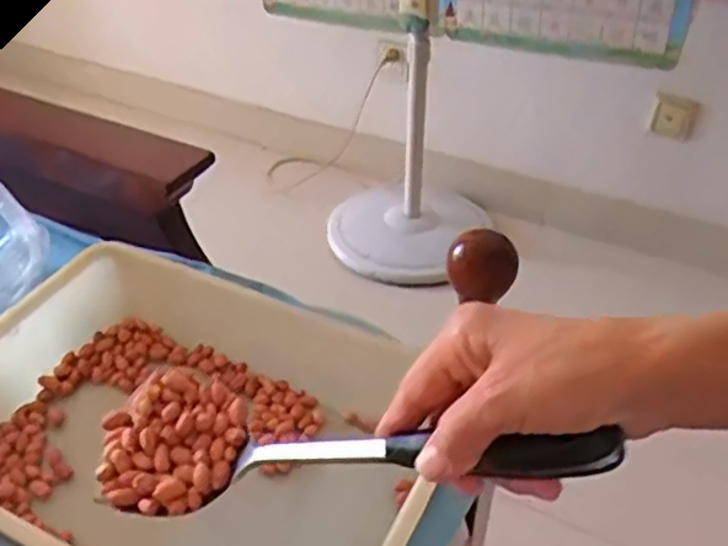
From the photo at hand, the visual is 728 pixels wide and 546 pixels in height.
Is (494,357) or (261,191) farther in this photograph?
(261,191)

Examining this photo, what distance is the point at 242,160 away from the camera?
2.016 meters

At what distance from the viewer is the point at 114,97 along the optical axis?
2.097 m

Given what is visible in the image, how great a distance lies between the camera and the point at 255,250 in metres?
2.067

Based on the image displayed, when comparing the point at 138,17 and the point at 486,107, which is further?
the point at 138,17

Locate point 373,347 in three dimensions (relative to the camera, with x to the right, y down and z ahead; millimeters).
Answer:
(7, 60, 613)

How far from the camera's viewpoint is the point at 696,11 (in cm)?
139.6

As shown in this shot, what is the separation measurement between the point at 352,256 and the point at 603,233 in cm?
57.2

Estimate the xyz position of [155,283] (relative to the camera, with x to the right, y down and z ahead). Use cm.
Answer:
(-19.0, 1.0, 68.4)

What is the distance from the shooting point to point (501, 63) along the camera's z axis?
1.675 metres

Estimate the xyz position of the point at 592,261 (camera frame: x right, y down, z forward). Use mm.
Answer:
(534, -27, 1789)

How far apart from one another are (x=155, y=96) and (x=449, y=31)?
0.861 meters

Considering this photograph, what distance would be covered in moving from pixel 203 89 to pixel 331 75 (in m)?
0.418

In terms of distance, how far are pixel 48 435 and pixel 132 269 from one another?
162mm

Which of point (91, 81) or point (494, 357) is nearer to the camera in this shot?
point (494, 357)

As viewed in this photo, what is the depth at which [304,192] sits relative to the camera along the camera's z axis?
1.993 m

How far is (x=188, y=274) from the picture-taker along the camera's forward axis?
0.662 m

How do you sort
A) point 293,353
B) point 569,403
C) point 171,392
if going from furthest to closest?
point 293,353, point 171,392, point 569,403

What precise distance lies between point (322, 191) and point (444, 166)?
32.8cm

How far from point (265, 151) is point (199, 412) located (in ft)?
5.203

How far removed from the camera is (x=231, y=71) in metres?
1.987

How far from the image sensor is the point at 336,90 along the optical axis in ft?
6.033

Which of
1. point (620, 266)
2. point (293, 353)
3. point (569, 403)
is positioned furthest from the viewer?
point (620, 266)
